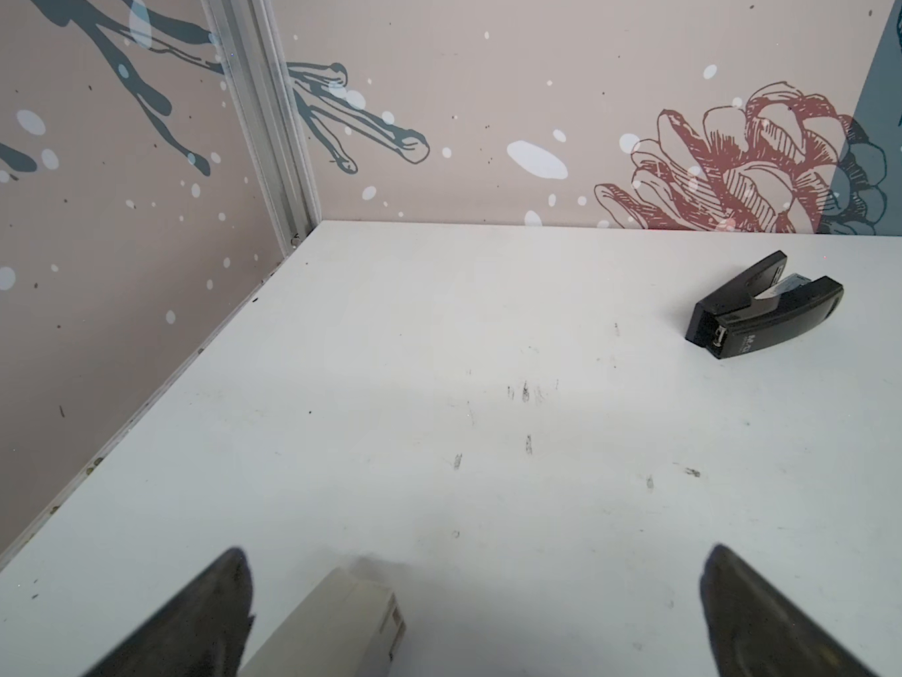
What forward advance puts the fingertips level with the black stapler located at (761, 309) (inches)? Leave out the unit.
7.6
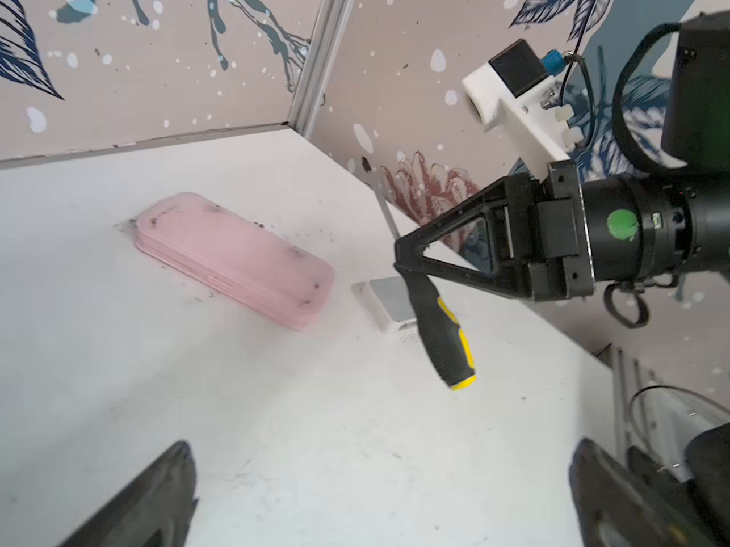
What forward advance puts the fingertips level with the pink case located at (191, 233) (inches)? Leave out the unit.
11.8
